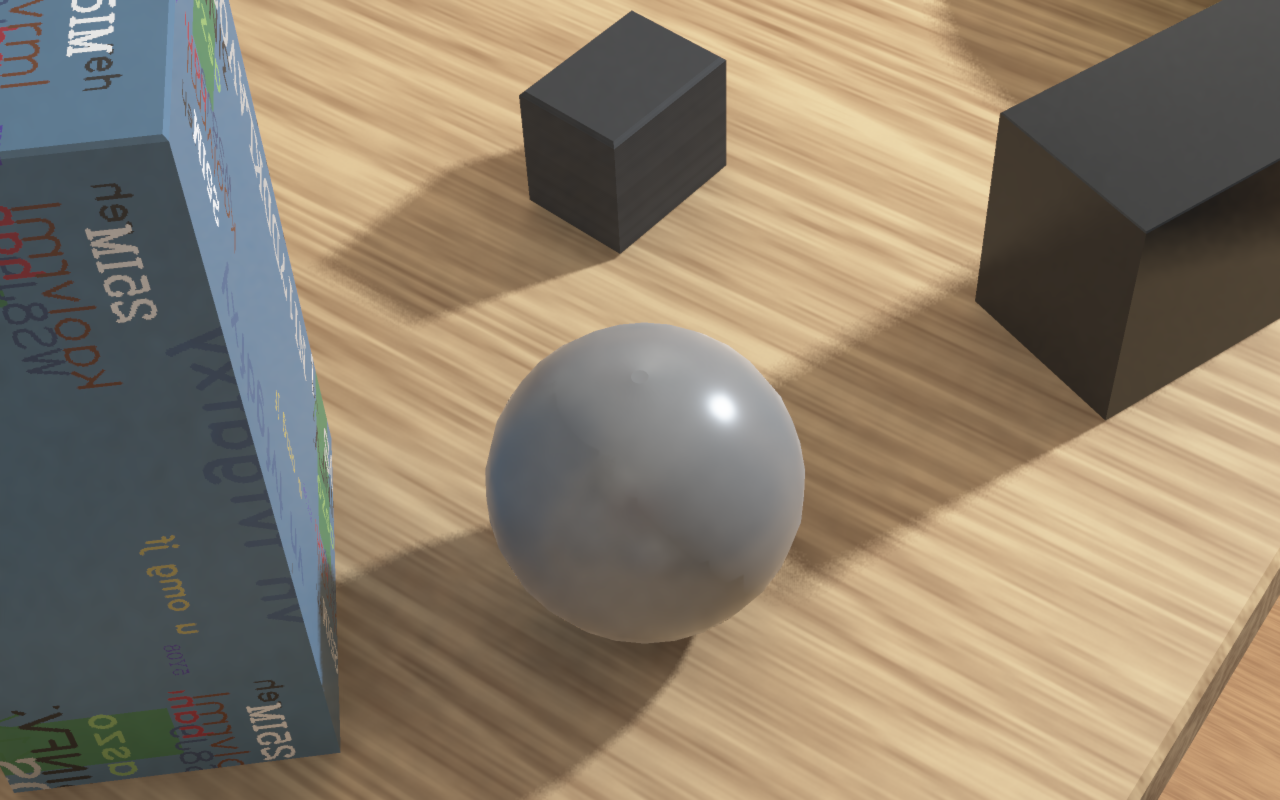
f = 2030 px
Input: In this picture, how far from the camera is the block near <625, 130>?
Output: 48.9 cm
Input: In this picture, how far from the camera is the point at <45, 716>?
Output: 39.9 cm
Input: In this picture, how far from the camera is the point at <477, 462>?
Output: 47.2 cm
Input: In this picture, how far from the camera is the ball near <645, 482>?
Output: 39.1 cm
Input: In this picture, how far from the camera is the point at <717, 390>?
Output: 40.1 cm
